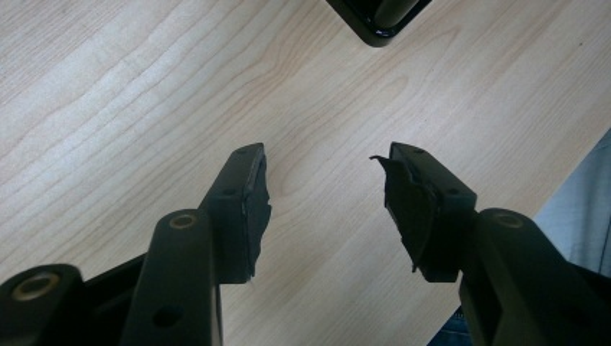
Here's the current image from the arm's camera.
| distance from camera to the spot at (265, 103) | 176 mm |
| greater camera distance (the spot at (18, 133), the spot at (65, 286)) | The spot at (18, 133) |
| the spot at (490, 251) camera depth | 66 mm |
